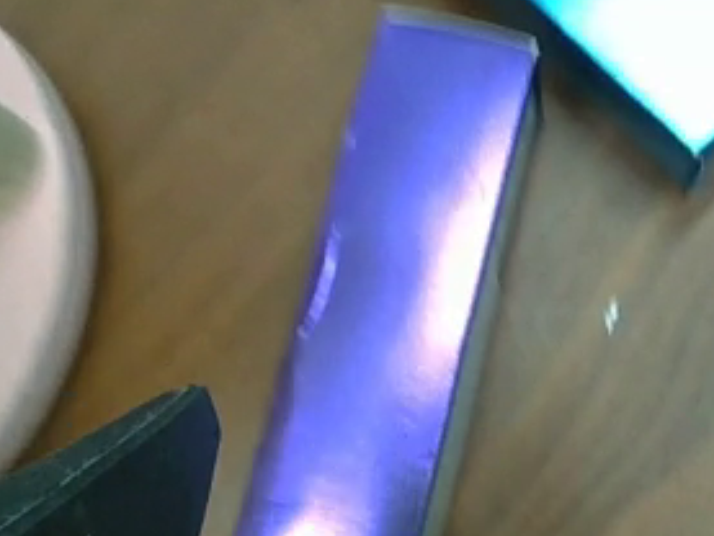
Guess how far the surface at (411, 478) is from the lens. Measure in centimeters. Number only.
22.2
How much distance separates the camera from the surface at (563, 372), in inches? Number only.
10.5
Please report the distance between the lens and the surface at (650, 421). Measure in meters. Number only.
0.259
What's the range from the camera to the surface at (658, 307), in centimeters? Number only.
26.5
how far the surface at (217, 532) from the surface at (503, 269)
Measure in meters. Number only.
0.103
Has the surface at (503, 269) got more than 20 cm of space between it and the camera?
Yep
